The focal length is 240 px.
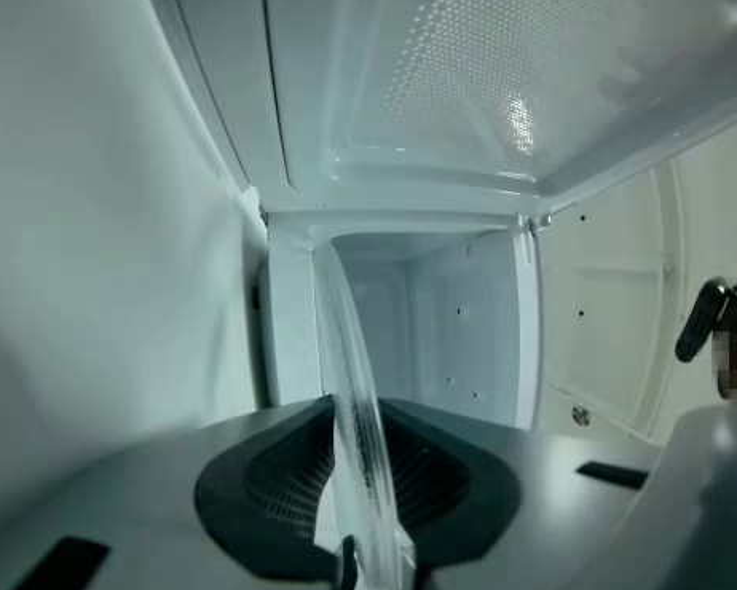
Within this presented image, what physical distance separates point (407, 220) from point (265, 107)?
0.403 feet

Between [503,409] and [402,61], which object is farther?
[503,409]

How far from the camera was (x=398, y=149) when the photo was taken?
0.111 m

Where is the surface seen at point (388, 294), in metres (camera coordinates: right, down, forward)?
(0.037, -0.001, 0.443)

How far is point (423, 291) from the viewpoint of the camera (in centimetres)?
40.3

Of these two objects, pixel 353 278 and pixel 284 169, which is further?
pixel 353 278

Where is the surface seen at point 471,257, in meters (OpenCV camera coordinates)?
(0.118, -0.042, 0.262)

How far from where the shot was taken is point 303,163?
0.106m

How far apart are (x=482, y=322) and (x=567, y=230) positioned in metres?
0.132

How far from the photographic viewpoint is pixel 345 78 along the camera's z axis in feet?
0.217

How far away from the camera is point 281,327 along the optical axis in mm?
150

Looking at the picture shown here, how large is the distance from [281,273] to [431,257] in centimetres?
25.9

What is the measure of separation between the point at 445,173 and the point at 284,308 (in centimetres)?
13.2

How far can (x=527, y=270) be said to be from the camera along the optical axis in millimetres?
202

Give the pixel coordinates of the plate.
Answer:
[358,412]

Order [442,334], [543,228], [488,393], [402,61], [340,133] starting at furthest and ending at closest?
[442,334] → [488,393] → [543,228] → [340,133] → [402,61]

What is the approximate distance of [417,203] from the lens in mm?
156

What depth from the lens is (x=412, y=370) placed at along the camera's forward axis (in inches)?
17.33
